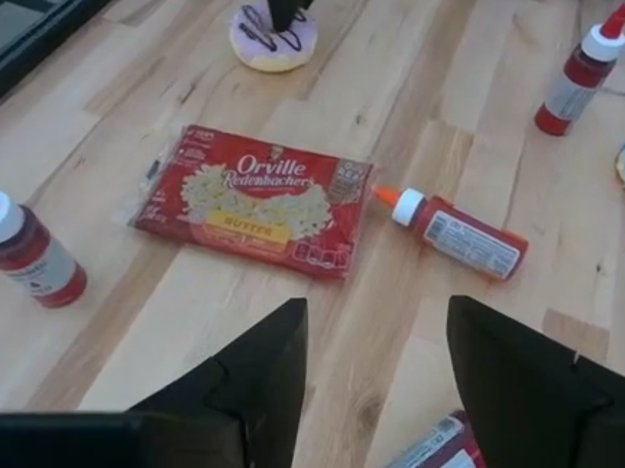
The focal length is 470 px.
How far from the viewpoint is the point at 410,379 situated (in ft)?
0.994

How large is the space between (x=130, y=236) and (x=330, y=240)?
150 millimetres

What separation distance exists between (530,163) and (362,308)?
0.206m

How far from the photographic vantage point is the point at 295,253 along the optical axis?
0.336 metres

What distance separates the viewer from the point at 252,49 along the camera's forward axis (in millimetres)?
441

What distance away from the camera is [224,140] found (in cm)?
38.8

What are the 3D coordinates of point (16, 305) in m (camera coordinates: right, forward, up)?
(-0.201, 0.329, -0.049)

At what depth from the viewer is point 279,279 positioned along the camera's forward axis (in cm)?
34.1

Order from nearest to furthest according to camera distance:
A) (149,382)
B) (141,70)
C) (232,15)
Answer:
(149,382)
(141,70)
(232,15)

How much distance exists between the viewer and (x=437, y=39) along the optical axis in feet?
1.602

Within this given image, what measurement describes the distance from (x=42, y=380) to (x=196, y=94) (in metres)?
0.267

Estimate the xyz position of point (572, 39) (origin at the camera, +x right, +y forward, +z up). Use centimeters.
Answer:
(28.4, 49.3, 21.3)

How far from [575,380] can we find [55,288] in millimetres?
319

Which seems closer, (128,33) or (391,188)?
(391,188)

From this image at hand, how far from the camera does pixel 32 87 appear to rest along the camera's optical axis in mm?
440

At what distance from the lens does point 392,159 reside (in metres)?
0.401

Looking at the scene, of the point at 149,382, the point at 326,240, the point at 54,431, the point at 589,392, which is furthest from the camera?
the point at 326,240

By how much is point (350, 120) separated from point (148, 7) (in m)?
0.264

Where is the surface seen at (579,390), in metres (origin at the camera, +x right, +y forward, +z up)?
(0.036, 0.061, -0.021)

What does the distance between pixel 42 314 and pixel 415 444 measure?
25.8 cm

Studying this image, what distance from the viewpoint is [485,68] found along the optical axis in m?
0.466

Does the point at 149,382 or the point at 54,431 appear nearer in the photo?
the point at 54,431

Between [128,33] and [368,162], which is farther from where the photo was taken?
[128,33]
